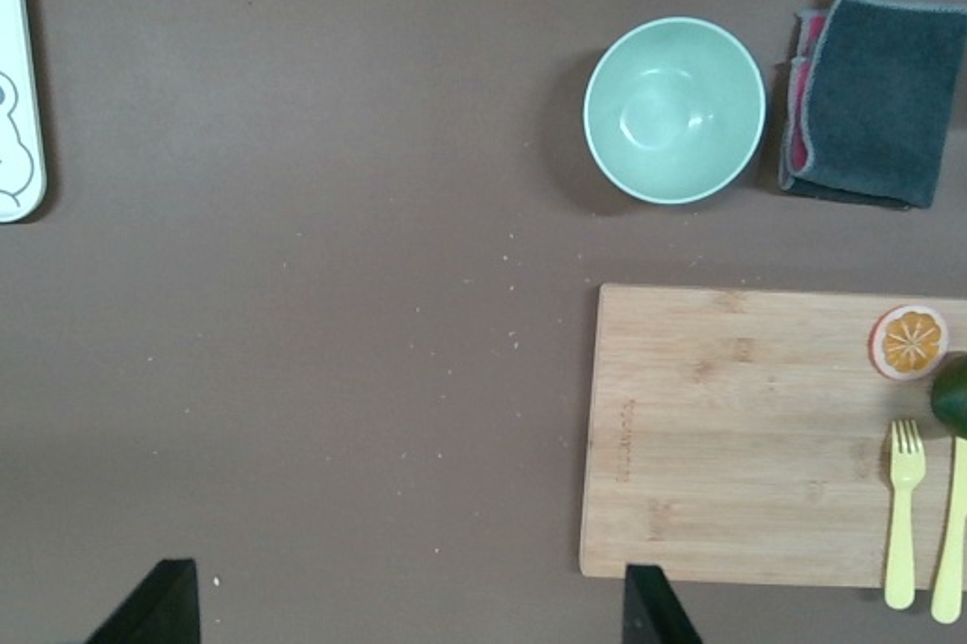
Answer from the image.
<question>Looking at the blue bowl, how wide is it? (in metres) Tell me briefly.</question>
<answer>roughly 0.118 m</answer>
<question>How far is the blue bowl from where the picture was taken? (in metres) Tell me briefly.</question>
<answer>Maybe 0.512 m.</answer>
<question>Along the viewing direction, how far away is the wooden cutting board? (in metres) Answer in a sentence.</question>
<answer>I'd say 0.556 m.</answer>
